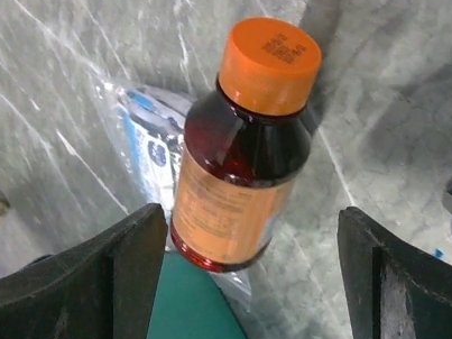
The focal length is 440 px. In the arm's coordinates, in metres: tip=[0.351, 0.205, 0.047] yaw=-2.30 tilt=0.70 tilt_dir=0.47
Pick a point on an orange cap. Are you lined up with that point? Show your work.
Orange cap: at (271, 58)
Going straight down, the gripper lands at: (263, 207)
Offset right in the picture ~ -0.001 m
Offset up in the picture ~ 0.052 m
Picture right, in the arm's axes = (cos(yaw), sin(yaw)) = (cos(-2.30), sin(-2.30)) = (-0.666, -0.746)
Picture up, in the arm's axes = (-sin(yaw), cos(yaw)) = (0.746, -0.666)
Move = offset right * picture right + offset up * picture up = -0.001 * (-0.666, -0.746) + 0.052 * (0.746, -0.666) = (0.039, -0.034) m
Goal = tip + move = (0.351, 0.205) + (0.039, -0.034) = (0.390, 0.171) m
Length of the move = sqrt(0.039**2 + (-0.034)**2) = 0.052 m
Lined up (within 0.02 m)? 0.052 >= 0.02, so no
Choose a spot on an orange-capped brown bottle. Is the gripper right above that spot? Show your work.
Orange-capped brown bottle: at (246, 154)
Going straight down, the gripper lands at: (263, 207)
Offset right in the picture ~ -0.005 m
Offset up in the picture ~ 0.022 m
Picture right, in the arm's axes = (cos(yaw), sin(yaw)) = (cos(-2.30), sin(-2.30)) = (-0.666, -0.746)
Picture up, in the arm's axes = (-sin(yaw), cos(yaw)) = (0.746, -0.666)
Move = offset right * picture right + offset up * picture up = -0.005 * (-0.666, -0.746) + 0.022 * (0.746, -0.666) = (0.020, -0.011) m
Goal = tip + move = (0.351, 0.205) + (0.020, -0.011) = (0.371, 0.194) m
Length of the move = sqrt(0.020**2 + (-0.011)**2) = 0.023 m
Lined up (within 0.02 m)? 0.023 >= 0.02, so no
